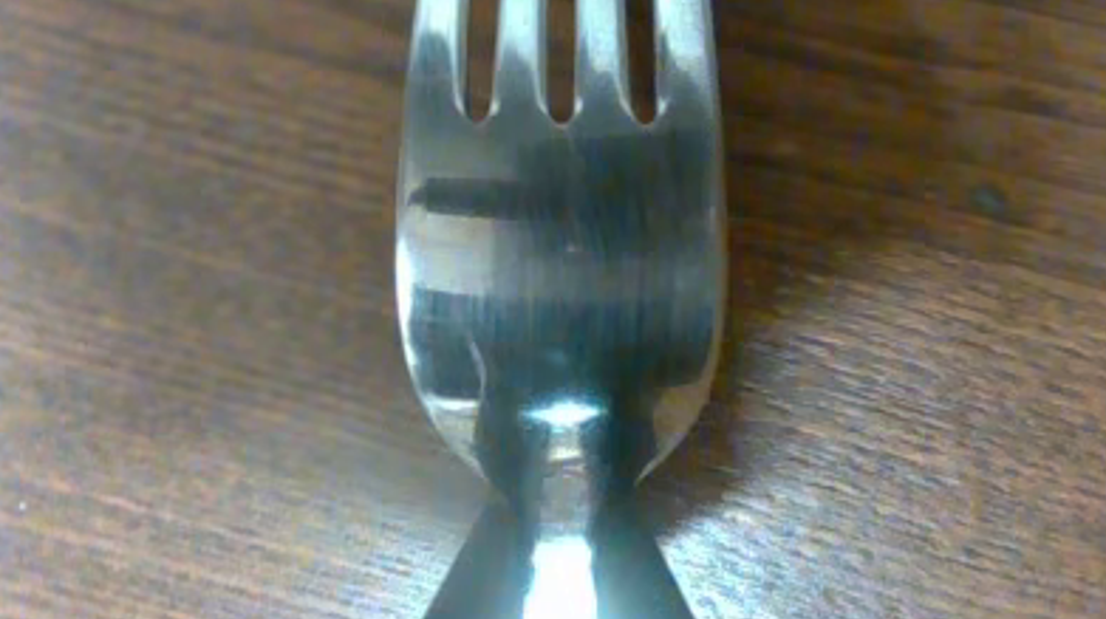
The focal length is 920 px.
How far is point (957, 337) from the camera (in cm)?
9.1
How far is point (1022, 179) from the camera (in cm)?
8.7
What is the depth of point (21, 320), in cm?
9.3
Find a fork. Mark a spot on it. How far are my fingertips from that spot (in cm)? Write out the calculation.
Where the fingertips would meet: at (552, 551), depth ≈ 9.5 cm
Fork: at (558, 250), depth ≈ 7.8 cm
Ahead = object depth - fingertip depth = 7.8 - 9.5 = -1.7 cm
Right of the fingertips ≈ 0.1 cm
Down from the fingertips ≈ -3.2 cm
Straight-line distance = √(ahead² + right² + down²) = √((-1.7)² + 0.1² + (-3.2)²) = 3.6 cm
